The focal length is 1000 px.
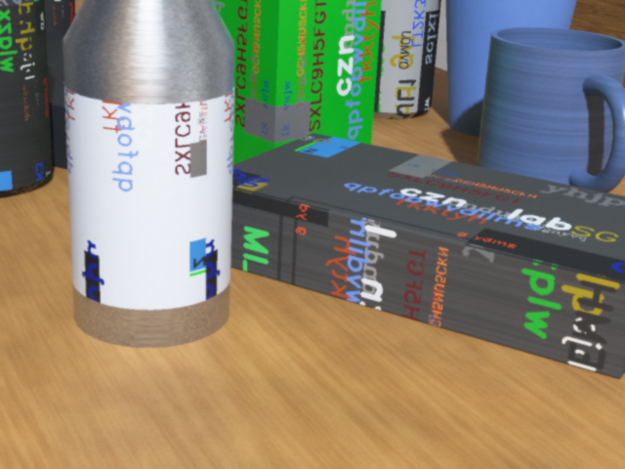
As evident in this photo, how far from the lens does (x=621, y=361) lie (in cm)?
34.6

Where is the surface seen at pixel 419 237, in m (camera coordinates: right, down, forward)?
(0.040, 0.001, 0.373)

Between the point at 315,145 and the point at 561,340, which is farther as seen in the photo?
the point at 315,145

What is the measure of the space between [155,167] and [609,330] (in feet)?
0.54

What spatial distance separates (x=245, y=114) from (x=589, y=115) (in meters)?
0.17

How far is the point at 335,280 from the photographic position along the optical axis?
39.8 centimetres

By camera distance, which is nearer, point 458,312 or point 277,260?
point 458,312

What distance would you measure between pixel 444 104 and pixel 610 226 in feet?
1.14

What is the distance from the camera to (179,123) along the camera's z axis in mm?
328

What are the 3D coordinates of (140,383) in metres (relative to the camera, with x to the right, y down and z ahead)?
(-0.057, 0.049, 0.331)

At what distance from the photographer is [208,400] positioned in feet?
1.06

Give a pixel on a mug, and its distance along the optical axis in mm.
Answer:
(555,106), 486 mm

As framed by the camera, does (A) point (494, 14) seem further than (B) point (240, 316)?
Yes

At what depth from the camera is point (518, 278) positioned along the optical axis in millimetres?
357

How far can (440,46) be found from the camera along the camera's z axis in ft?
9.18

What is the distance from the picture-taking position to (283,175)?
0.43 meters

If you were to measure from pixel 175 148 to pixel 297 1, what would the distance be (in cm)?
17.5

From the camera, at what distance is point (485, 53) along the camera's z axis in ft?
2.03
